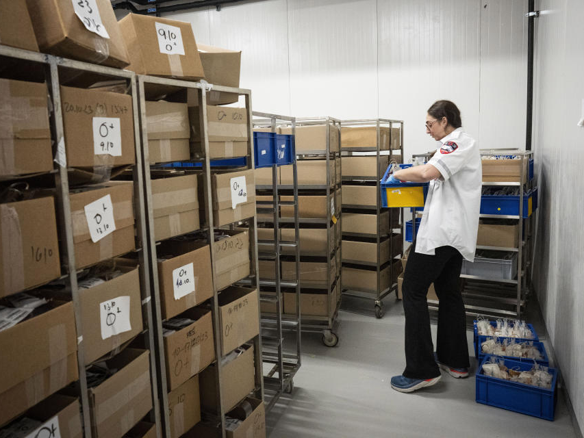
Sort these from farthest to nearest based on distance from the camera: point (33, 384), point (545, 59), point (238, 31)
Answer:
point (238, 31), point (545, 59), point (33, 384)

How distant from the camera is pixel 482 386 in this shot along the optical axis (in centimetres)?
277

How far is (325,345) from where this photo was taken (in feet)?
12.0

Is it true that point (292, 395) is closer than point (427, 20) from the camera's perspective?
Yes

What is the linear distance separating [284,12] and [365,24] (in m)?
1.04

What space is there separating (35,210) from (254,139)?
1.32m

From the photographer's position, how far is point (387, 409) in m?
2.78

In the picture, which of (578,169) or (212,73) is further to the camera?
(578,169)

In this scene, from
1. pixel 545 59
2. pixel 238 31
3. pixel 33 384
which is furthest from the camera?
pixel 238 31

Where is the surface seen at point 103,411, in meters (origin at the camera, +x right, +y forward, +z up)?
(-0.60, 1.49, -0.61)

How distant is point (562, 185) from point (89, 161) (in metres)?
2.85

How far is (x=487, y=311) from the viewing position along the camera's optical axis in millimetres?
3940

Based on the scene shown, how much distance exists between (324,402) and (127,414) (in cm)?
155

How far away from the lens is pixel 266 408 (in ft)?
8.91

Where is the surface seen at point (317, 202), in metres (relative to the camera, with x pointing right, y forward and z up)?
(0.20, 3.66, 0.13)

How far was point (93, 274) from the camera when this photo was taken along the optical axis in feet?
5.43

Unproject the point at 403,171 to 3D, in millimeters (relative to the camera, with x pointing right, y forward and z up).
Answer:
(680, 2839, 290)

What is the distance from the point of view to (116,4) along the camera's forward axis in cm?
589

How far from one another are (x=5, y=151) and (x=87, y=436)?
0.88 metres

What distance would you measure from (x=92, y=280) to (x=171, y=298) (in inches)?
13.2

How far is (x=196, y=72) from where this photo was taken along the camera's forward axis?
6.26ft

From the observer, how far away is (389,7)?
5279mm
